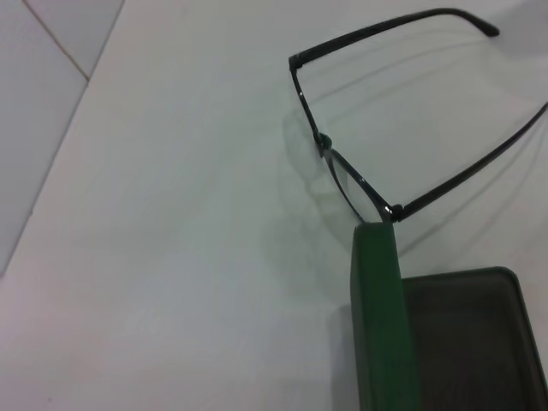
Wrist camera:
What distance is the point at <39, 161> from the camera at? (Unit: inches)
16.3 inches, roughly.
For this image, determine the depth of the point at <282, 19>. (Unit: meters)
0.443 meters from the camera.
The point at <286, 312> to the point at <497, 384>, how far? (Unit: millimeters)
About 114 millimeters.
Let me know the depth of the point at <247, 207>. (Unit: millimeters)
The depth is 348 millimeters.
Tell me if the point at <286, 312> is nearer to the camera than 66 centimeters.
yes
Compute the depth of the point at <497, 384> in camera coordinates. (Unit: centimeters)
The camera is 23.6 centimeters from the point at <497, 384>.
